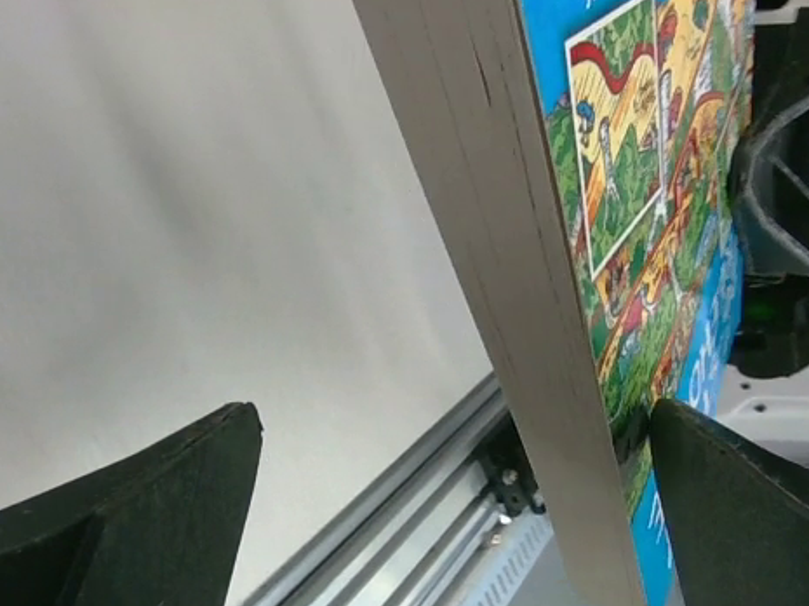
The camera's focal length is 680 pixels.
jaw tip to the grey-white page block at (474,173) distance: 67 millimetres.
